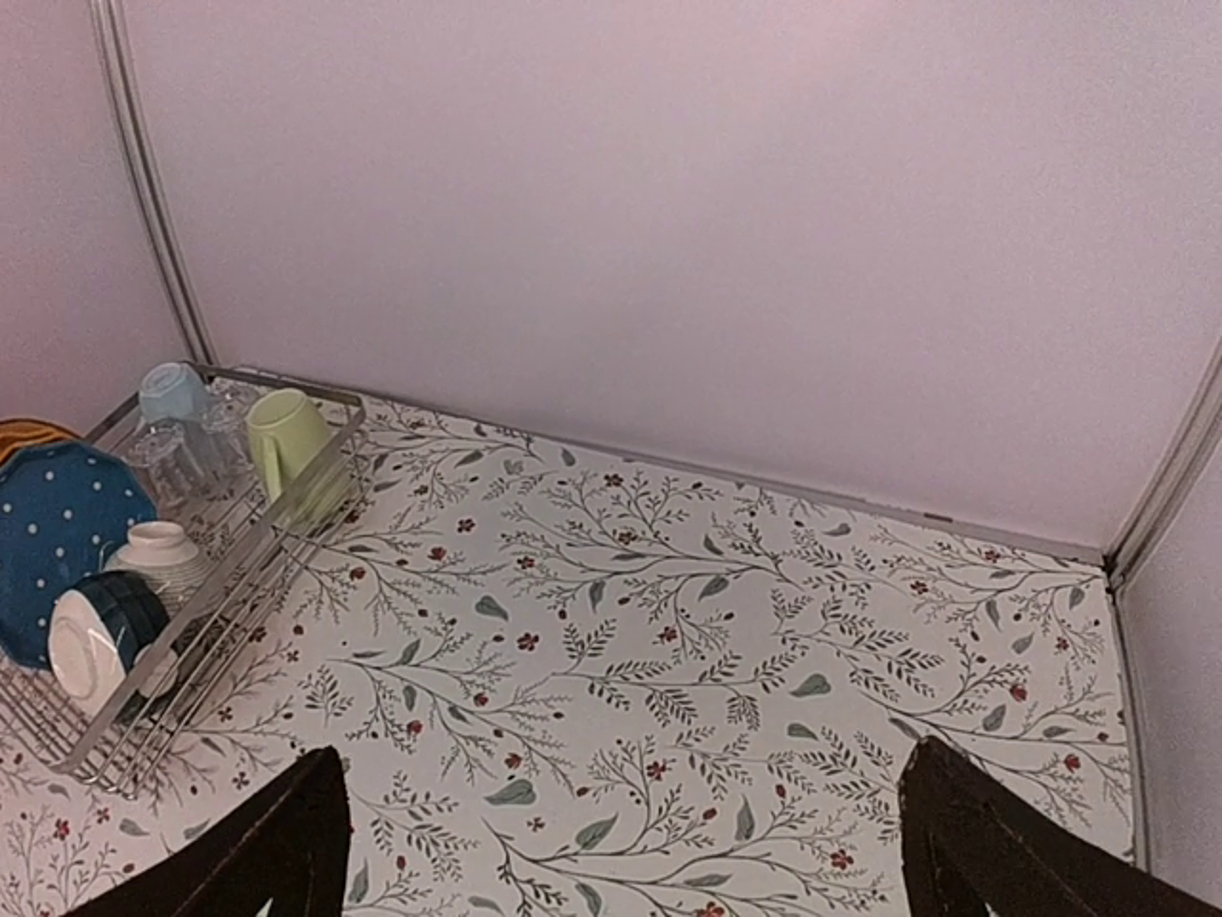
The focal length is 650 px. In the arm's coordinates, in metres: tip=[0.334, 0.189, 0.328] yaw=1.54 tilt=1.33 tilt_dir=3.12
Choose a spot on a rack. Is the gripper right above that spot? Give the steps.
Rack: pixel (256, 539)
Going straight down, the gripper lands: below the picture
Error right in the picture ≈ -0.278 m
Error up in the picture ≈ 0.267 m
Picture right, in the arm's axes = (cos(yaw), sin(yaw)) = (cos(1.54), sin(1.54)) = (0.031, 1.000)
Picture up, in the arm's axes = (-sin(yaw), cos(yaw)) = (-1.000, 0.031)
Move = error right * picture right + error up * picture up = -0.278 * (0.031, 1.000) + 0.267 * (-1.000, 0.031) = (-0.276, -0.270) m
Target = tip + move = (0.334, 0.189) + (-0.276, -0.270) = (0.058, -0.081) m
Length of the move = sqrt((-0.276)^2 + (-0.270)^2) = 0.386 m
Lined up (within 0.02 m)? 0.386 >= 0.02, so no
